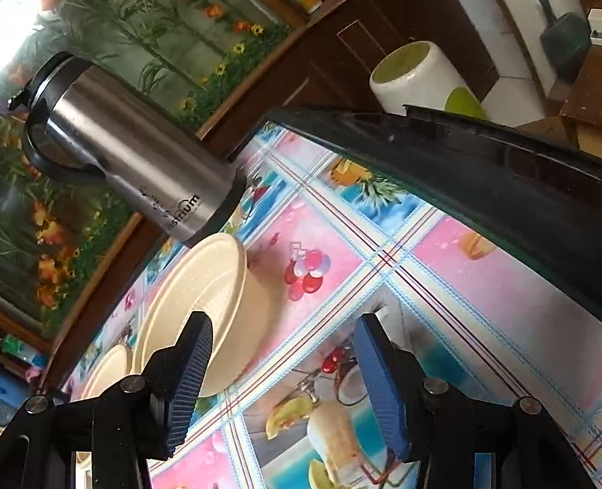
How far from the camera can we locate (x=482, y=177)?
167 millimetres

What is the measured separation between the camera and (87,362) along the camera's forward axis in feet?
1.751

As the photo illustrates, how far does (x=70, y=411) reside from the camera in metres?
0.064

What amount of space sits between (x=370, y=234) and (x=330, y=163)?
11.5 centimetres

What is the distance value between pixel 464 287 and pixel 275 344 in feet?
0.416

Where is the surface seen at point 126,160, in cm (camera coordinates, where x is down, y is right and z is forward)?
(-9.5, -19.5, 33.7)

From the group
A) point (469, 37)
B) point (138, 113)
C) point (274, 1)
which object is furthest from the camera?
point (469, 37)

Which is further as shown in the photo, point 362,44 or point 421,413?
point 362,44

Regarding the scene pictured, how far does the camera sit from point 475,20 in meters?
1.053

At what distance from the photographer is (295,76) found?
1110 millimetres

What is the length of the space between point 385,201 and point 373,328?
13.1 centimetres

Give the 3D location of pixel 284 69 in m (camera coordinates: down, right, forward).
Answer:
(-0.618, -0.054, 1.086)

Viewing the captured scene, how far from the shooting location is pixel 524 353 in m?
0.110

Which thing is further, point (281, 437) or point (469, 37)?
point (469, 37)

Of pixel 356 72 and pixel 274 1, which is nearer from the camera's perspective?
pixel 274 1

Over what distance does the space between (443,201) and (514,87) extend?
140.0 centimetres

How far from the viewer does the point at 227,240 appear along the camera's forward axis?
0.258 m

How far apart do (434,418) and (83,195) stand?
1324 millimetres

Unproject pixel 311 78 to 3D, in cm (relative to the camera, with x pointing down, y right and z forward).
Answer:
(-60.7, 4.4, 113.2)

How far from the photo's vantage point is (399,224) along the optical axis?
0.667ft

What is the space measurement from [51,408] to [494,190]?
0.668 ft

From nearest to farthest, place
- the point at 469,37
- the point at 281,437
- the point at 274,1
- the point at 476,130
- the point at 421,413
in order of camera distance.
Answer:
the point at 421,413
the point at 281,437
the point at 476,130
the point at 274,1
the point at 469,37

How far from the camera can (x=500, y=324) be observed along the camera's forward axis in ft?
0.409
